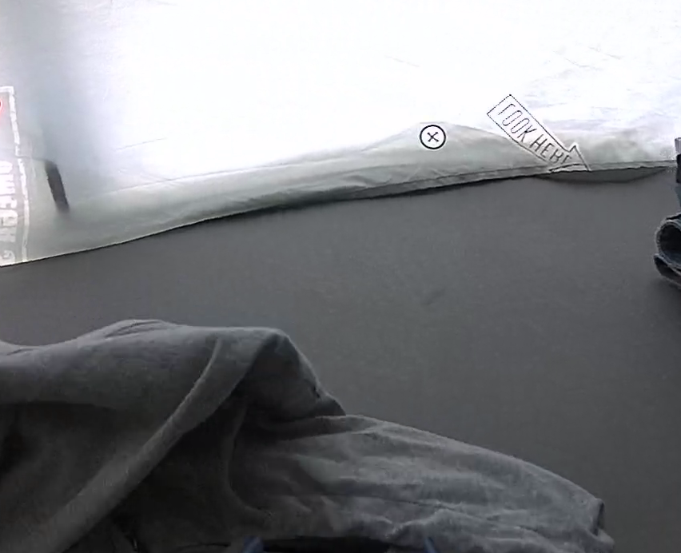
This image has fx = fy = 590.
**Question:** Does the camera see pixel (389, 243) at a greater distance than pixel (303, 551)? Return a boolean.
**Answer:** true

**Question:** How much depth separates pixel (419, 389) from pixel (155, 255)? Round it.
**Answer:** The extra depth of pixel (155, 255) over pixel (419, 389) is 17 cm.

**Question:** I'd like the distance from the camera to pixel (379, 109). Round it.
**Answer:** Seen from the camera, pixel (379, 109) lies at a depth of 61 cm.

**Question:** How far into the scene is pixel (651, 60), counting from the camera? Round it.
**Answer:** From the viewpoint of this photo, pixel (651, 60) is 62 cm away.

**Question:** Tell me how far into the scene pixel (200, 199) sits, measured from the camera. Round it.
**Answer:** The distance between the lens and pixel (200, 199) is 61 cm.

